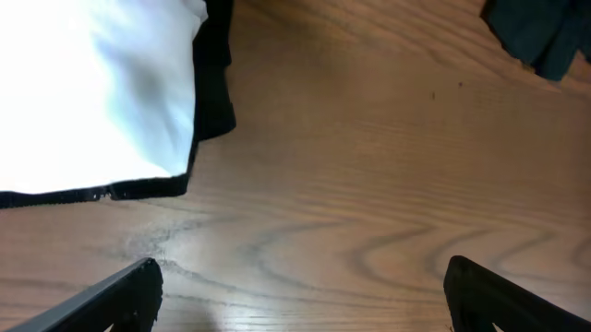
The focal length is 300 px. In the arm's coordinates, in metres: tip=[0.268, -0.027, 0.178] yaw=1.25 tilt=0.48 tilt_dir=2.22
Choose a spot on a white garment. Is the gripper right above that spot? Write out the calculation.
White garment: pixel (97, 83)
Where the gripper would land: (238, 189)
Offset right in the image ≈ -0.081 m
Offset up in the image ≈ 0.072 m
Image right, in the arm's axes = (cos(yaw), sin(yaw)) = (cos(1.25), sin(1.25)) = (0.315, 0.949)
Image up, in the arm's axes = (-sin(yaw), cos(yaw)) = (-0.949, 0.315)
Move = offset right × image right + offset up × image up = -0.081 × (0.315, 0.949) + 0.072 × (-0.949, 0.315) = (-0.094, -0.054) m
Goal = tip + move = (0.268, -0.027) + (-0.094, -0.054) = (0.174, -0.081) m
Distance to move = √((-0.094)² + (-0.054)²) = 0.108 m
Lined up (within 0.02 m)? 0.108 ≥ 0.02, so no
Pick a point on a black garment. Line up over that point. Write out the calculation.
Black garment: pixel (212, 59)
Where the gripper would land: (238, 189)
Offset right in the image ≈ -0.023 m
Offset up in the image ≈ 0.098 m
Image right, in the arm's axes = (cos(yaw), sin(yaw)) = (cos(1.25), sin(1.25)) = (0.315, 0.949)
Image up, in the arm's axes = (-sin(yaw), cos(yaw)) = (-0.949, 0.315)
Move = offset right × image right + offset up × image up = -0.023 × (0.315, 0.949) + 0.098 × (-0.949, 0.315) = (-0.100, 0.009) m
Goal = tip + move = (0.268, -0.027) + (-0.100, 0.009) = (0.168, -0.018) m
Distance to move = √((-0.100)² + 0.009²) = 0.100 m
Lined up to begin with (within 0.02 m)? 0.100 ≥ 0.02, so no
